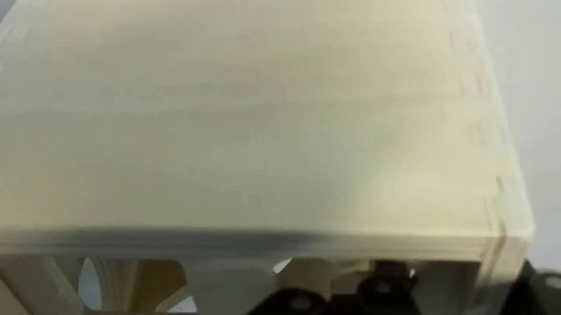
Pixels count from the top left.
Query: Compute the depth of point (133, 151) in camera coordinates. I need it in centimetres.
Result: 12.9 cm.
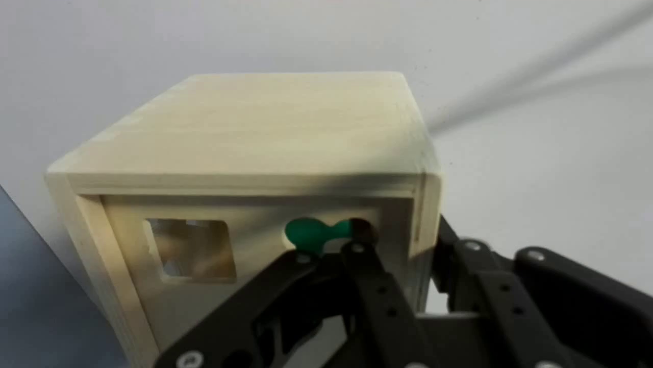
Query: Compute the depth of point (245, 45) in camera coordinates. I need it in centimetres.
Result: 28.5 cm.
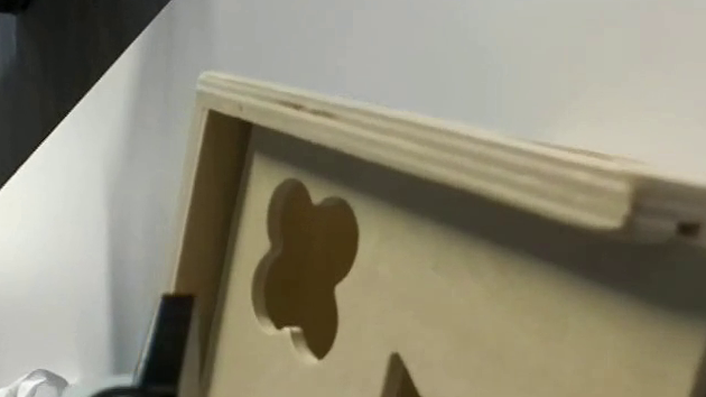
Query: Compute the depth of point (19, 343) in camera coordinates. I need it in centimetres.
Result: 85.3 cm.
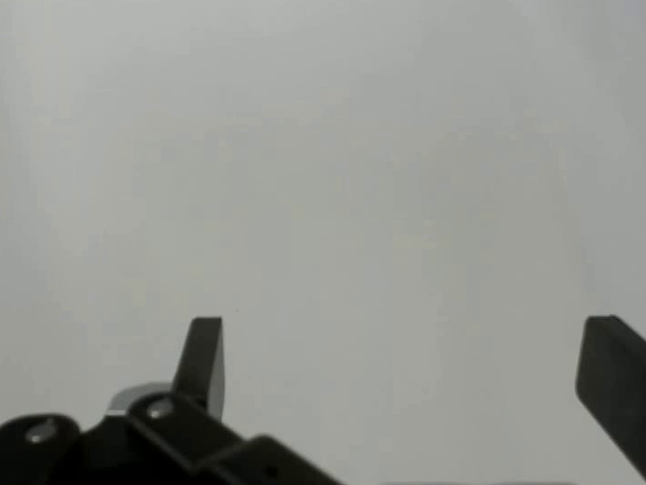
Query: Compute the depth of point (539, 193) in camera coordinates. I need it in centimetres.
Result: 36.0 cm.
